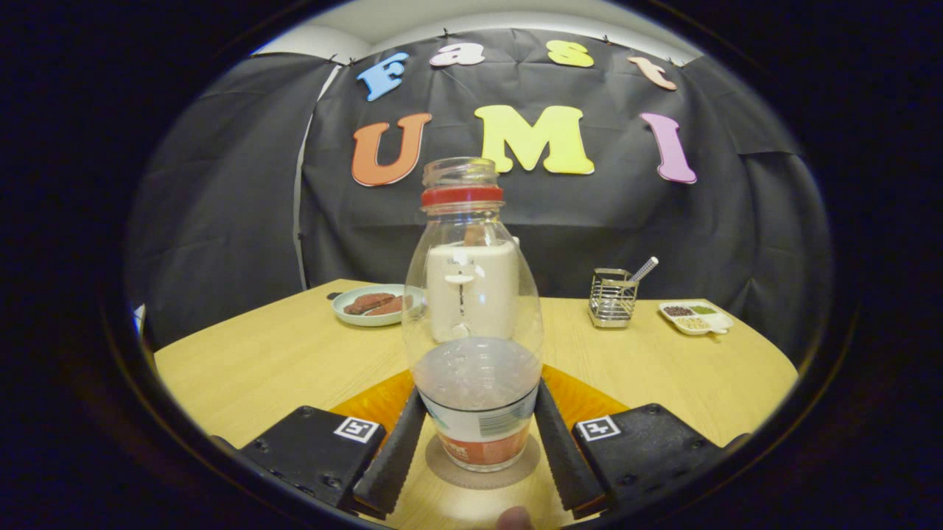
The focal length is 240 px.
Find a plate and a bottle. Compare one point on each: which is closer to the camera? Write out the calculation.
Plate: pixel (345, 299), depth ≈ 48.1 cm
Bottle: pixel (473, 322), depth ≈ 8.5 cm
Depths: 8.5 < 48.1
Closer to the camera: bottle
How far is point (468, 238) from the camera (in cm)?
8.7
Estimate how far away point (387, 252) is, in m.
0.734
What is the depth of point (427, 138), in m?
0.659
